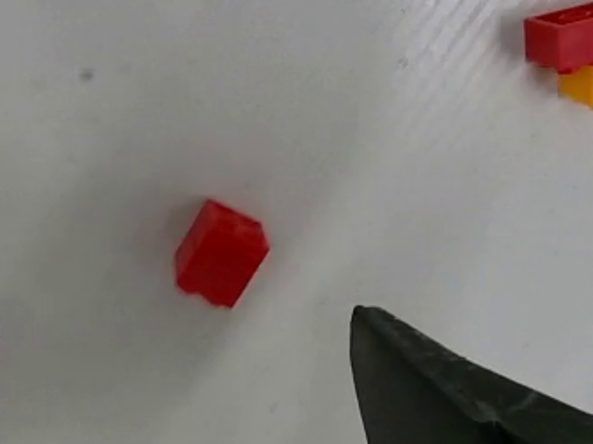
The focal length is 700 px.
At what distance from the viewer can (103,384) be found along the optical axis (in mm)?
193

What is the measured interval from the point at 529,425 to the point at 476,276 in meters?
0.116

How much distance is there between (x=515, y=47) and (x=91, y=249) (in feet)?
0.380

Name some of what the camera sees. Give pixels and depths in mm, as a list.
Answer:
- single red lego [221, 253]: 169 mm

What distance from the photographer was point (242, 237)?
16.9 centimetres

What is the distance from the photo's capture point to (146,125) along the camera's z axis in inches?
6.56

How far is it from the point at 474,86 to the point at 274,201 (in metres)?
0.056

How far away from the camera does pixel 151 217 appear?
6.93 inches

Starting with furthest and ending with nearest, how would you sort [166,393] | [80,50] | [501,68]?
[166,393]
[501,68]
[80,50]

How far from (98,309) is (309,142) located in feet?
0.235

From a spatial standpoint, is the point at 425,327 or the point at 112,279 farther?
the point at 425,327

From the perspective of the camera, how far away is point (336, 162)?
0.588 ft

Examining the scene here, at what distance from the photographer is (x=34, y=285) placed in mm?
177

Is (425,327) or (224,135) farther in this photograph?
(425,327)

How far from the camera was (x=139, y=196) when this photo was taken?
0.173 m

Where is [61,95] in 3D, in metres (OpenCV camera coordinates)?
(-0.056, -0.030, 0.160)

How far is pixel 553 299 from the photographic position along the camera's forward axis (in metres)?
0.207

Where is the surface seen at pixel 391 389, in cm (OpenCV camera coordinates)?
(1.6, 2.9, 12.1)
